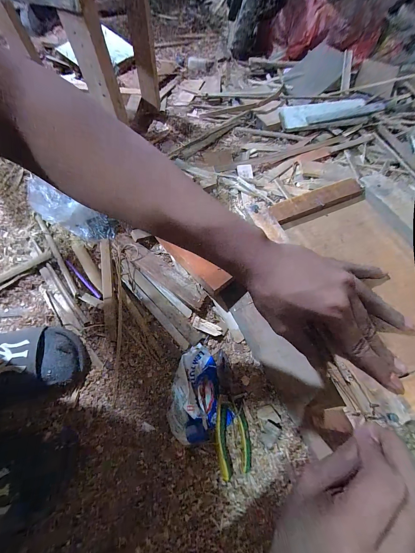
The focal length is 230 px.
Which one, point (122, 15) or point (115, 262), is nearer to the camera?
point (115, 262)

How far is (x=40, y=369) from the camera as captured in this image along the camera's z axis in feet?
1.22

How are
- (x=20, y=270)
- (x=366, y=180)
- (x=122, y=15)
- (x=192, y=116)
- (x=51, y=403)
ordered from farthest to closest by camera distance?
(x=122, y=15), (x=192, y=116), (x=20, y=270), (x=51, y=403), (x=366, y=180)

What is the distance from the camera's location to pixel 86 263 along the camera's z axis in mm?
498

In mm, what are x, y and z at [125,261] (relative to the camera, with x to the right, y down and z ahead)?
(-172, -30, 493)

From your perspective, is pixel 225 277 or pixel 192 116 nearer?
pixel 225 277

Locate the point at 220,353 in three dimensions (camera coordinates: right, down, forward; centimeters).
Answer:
(2.3, 13.8, 41.1)

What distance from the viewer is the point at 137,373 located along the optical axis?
0.39m

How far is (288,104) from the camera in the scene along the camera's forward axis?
0.74 m

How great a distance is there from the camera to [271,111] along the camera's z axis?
2.411ft

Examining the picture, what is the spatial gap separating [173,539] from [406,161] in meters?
0.99

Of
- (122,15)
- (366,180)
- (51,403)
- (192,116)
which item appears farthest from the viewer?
(122,15)

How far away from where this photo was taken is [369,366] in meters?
0.20

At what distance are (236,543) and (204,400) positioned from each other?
176 mm

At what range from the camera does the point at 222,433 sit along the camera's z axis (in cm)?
35.5

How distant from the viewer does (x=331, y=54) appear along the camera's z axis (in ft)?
2.69

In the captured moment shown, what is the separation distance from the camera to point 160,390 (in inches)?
14.82

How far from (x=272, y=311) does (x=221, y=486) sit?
28.9 centimetres

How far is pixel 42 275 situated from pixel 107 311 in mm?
159

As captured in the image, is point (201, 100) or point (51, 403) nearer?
point (51, 403)

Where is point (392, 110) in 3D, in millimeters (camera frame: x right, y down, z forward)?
(587, -524, 760)

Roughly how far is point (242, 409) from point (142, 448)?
6.37 inches

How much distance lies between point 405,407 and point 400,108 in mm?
979
